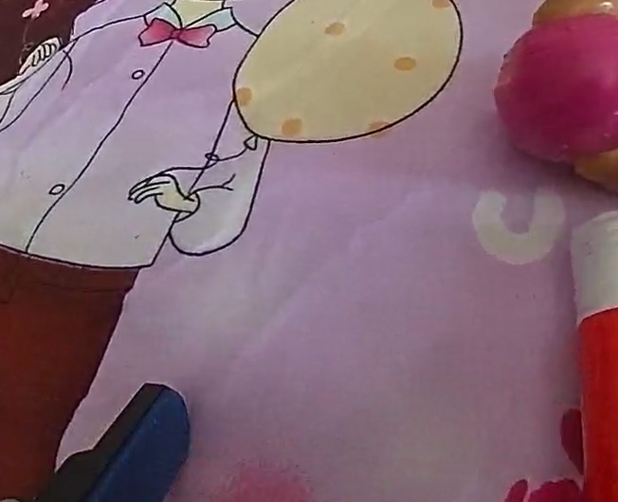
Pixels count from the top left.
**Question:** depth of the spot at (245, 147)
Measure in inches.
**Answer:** 5.8 in

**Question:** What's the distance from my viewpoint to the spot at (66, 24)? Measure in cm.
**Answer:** 18.4 cm

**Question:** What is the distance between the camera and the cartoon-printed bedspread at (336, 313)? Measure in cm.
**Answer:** 12.2 cm

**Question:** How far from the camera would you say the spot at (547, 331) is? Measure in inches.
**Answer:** 4.4 in

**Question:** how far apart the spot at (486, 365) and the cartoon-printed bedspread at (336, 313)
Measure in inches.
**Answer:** 1.3 in

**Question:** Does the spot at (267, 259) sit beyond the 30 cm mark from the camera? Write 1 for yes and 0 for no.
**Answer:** 0

